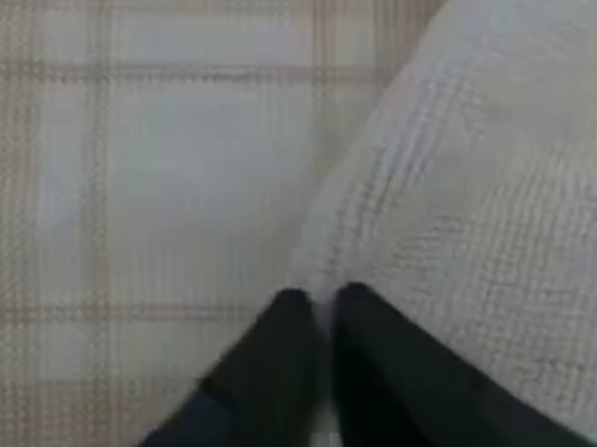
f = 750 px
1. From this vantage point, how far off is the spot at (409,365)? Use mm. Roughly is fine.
~78 mm.
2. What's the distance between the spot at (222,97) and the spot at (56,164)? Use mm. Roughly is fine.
~31 mm.
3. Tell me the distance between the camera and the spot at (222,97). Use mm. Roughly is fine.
~132 mm.
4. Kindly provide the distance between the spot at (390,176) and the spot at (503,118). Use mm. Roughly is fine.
~22 mm.
